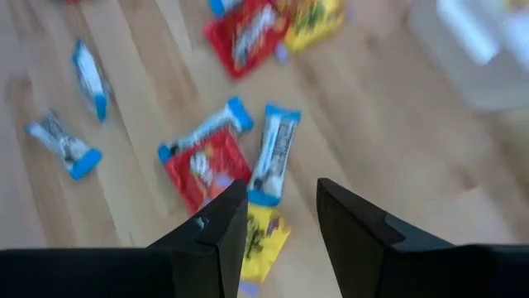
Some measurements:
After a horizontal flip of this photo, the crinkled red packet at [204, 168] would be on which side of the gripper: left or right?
right

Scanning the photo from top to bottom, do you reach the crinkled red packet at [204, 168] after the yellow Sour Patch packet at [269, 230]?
no

